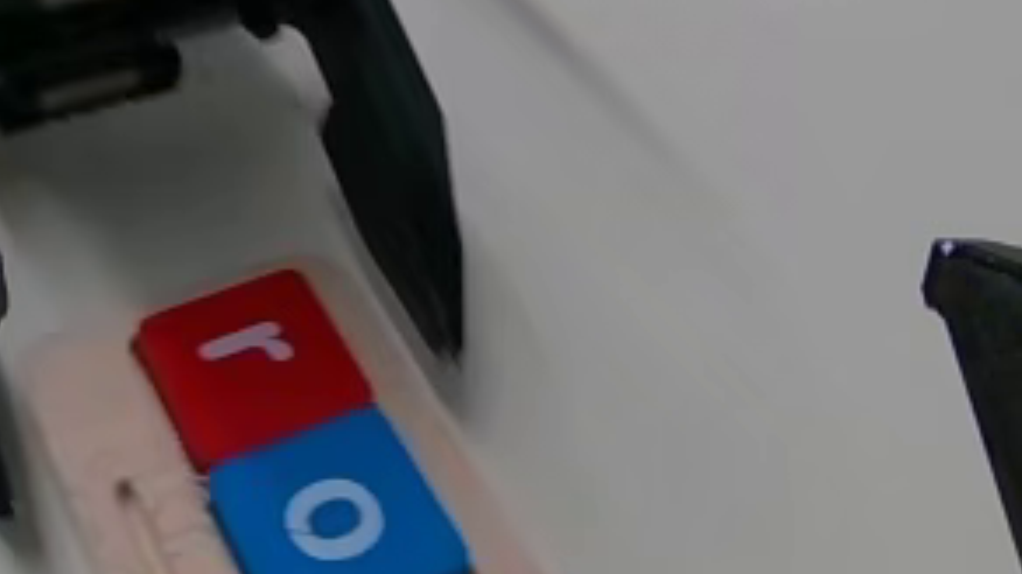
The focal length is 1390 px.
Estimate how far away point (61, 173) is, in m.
0.258
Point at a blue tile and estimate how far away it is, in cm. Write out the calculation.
Location: (330, 516)
Edge pixels: (246, 572), (426, 485)
Apparent size = sqrt((426 - 246)**2 + (572 - 485)**2) = 200 px
Actual size ~ 3.0 cm
Depth = focal length * actual size / apparent size = 1390 * 3.0 / 200 = 20.9 cm
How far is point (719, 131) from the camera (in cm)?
28.9
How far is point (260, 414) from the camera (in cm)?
21.4
